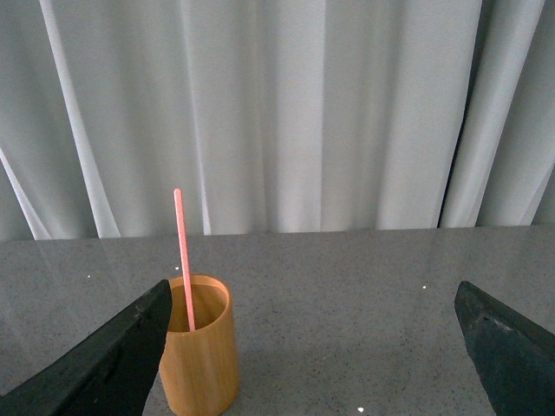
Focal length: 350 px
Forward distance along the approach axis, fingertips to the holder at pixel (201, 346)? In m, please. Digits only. 0.126
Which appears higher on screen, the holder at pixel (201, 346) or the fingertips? the fingertips
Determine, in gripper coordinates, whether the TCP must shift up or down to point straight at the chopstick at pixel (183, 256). down
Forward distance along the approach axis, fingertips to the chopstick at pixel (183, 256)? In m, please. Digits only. 0.203
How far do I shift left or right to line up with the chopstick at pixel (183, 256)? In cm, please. left: 10.4
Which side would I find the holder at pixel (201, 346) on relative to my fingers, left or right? left
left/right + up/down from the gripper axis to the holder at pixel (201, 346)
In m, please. left: 0.075 and down: 0.183
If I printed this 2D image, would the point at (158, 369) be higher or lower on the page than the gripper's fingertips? lower
